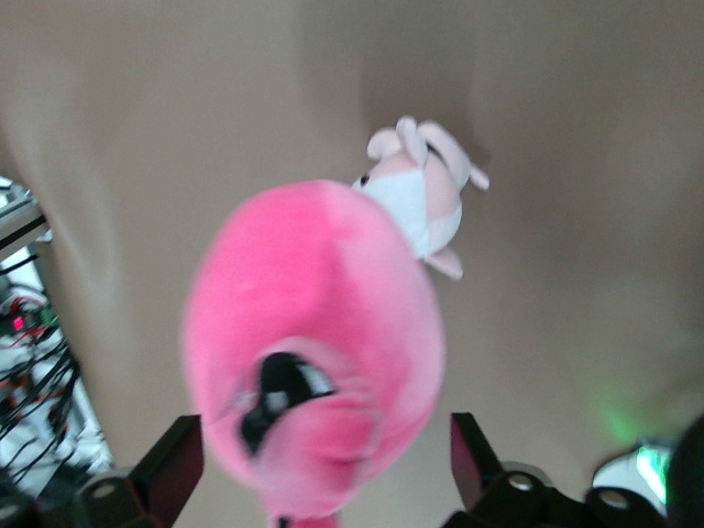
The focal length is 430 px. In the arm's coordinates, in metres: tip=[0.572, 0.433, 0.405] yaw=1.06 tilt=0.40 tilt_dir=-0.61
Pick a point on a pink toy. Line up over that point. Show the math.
Pink toy: at (314, 340)
Where the gripper would land: (327, 415)
Gap right in the picture ≈ -0.008 m
Gap up in the picture ≈ 0.014 m
Picture right, in the arm's axes = (cos(yaw), sin(yaw)) = (cos(1.06), sin(1.06)) = (0.489, 0.872)
Picture up, in the arm's axes = (-sin(yaw), cos(yaw)) = (-0.872, 0.489)
Move = gap right × picture right + gap up × picture up = -0.008 × (0.489, 0.872) + 0.014 × (-0.872, 0.489) = (-0.016, 0.000) m
New position = tip + move = (0.572, 0.433) + (-0.016, 0.000) = (0.556, 0.433) m
Length of the move = √((-0.016)² + 0.000²) = 0.016 m
Lined up already (within 0.02 m)? 0.016 < 0.02, so yes
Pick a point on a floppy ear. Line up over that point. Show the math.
Floppy ear: at (414, 143)
Where the gripper would land: (327, 415)
Gap right in the picture ≈ 0.056 m
Gap up in the picture ≈ 0.041 m
Picture right, in the arm's axes = (cos(yaw), sin(yaw)) = (cos(1.06), sin(1.06)) = (0.489, 0.872)
Picture up, in the arm's axes = (-sin(yaw), cos(yaw)) = (-0.872, 0.489)
Move = gap right × picture right + gap up × picture up = 0.056 × (0.489, 0.872) + 0.041 × (-0.872, 0.489) = (-0.008, 0.069) m
New position = tip + move = (0.572, 0.433) + (-0.008, 0.069) = (0.564, 0.502) m
Length of the move = √((-0.008)² + 0.069²) = 0.069 m
Lined up already (within 0.02 m)? 0.069 ≥ 0.02, so no
